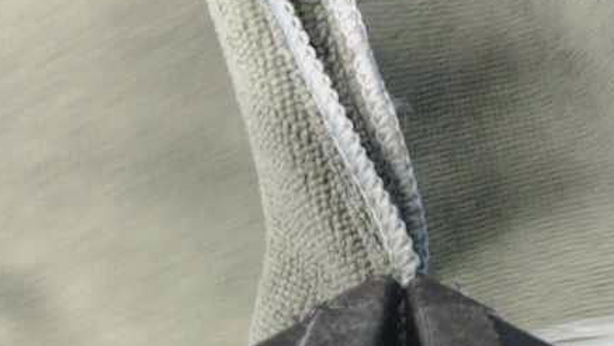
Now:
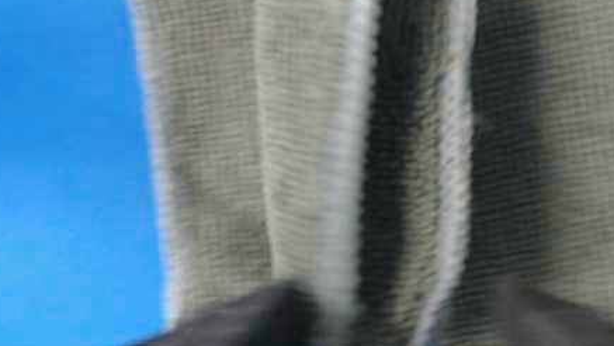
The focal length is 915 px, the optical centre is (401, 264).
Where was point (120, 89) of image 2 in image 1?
out of view
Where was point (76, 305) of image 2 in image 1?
out of view
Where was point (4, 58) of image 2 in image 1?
out of view
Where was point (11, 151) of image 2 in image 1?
out of view
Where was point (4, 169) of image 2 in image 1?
out of view
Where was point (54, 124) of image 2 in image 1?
out of view
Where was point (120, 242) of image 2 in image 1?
out of view
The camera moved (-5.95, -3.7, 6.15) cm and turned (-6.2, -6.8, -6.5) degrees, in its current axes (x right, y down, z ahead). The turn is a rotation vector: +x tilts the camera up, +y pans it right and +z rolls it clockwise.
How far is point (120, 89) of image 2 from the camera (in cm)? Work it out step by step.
Match in image 1: out of view, so can't triangulate
Depth ≈ 20.2 cm
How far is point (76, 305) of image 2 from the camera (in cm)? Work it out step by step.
Match in image 1: out of view, so can't triangulate
Depth ≈ 20.9 cm
